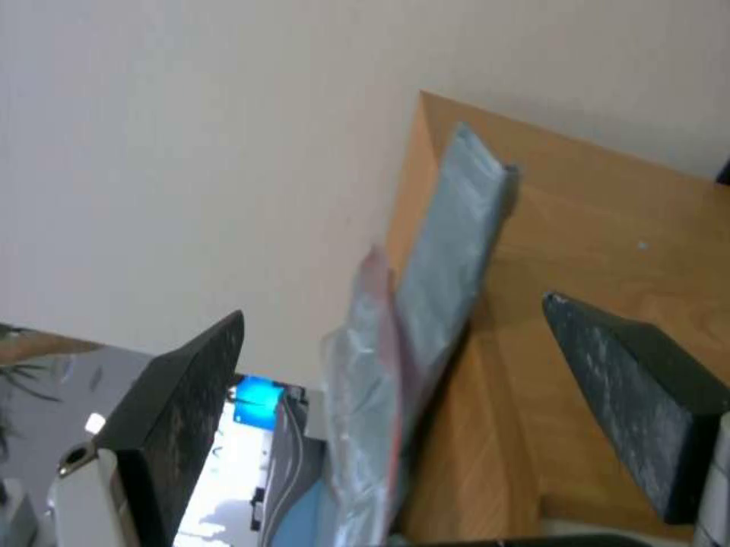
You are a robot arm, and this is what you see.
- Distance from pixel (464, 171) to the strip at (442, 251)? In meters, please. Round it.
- 0.03 metres
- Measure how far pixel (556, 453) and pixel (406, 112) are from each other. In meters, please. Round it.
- 0.34 metres
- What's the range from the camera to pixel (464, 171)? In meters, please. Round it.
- 0.16 metres
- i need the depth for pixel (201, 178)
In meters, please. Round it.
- 0.47 metres
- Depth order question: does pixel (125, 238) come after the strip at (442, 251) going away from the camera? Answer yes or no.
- yes
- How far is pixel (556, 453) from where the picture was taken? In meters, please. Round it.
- 0.15 metres
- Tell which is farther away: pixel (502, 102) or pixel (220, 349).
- pixel (502, 102)
